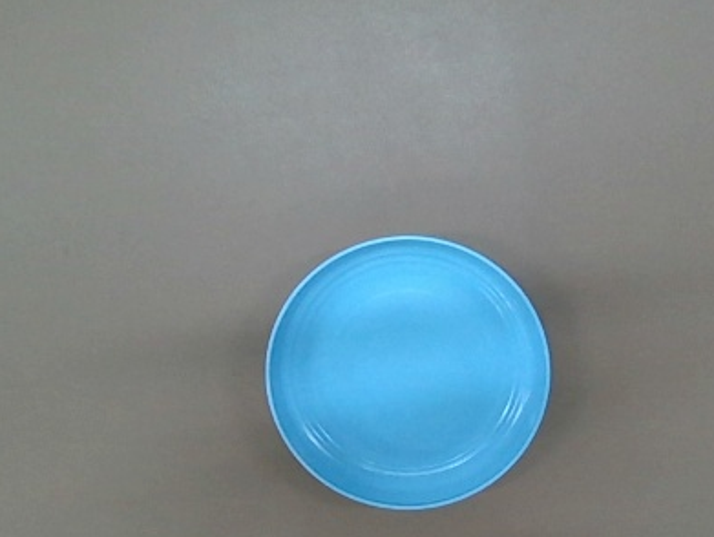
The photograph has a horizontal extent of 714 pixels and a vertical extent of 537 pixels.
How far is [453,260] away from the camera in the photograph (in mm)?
487

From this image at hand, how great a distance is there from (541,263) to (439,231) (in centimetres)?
7.6

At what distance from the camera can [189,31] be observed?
1.618 ft

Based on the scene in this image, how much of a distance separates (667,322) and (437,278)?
0.172 meters

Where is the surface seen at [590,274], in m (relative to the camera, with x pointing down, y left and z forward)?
(0.005, -0.167, 0.495)

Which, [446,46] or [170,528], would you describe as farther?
[170,528]

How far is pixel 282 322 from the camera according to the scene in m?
0.489

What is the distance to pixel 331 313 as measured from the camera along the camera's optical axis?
0.502 meters

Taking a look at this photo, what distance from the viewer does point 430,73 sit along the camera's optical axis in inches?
19.16

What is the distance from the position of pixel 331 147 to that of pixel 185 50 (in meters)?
0.115

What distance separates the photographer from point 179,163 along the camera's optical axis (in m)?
0.504

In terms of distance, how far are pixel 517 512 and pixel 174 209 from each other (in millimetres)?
336

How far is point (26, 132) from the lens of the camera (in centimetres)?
50.8

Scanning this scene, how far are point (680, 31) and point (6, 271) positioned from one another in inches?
19.49

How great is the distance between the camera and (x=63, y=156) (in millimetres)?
508

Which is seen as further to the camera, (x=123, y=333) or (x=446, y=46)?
(x=123, y=333)

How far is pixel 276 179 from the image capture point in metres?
0.501

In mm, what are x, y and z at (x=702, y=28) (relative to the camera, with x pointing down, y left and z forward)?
(-162, -233, 472)

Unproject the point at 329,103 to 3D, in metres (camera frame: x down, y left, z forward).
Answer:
(-0.111, 0.018, 0.493)

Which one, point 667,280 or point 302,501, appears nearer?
point 667,280

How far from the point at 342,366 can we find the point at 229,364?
83 millimetres
